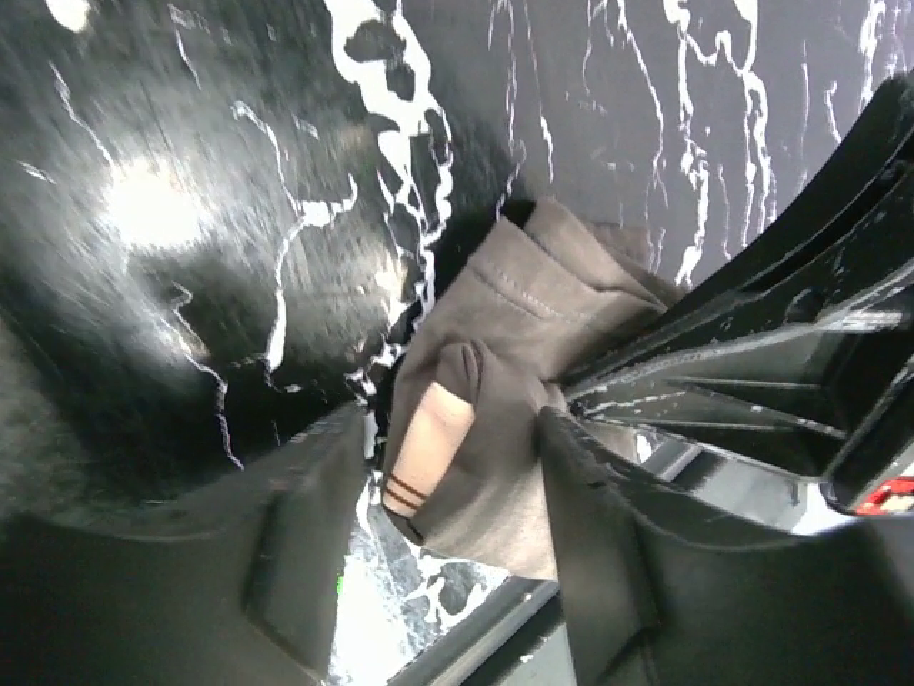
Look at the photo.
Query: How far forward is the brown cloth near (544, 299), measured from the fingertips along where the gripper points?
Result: 3.3 cm
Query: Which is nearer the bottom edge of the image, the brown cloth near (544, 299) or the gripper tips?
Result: the gripper tips
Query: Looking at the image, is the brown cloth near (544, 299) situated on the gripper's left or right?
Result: right
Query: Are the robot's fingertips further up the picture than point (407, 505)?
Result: yes
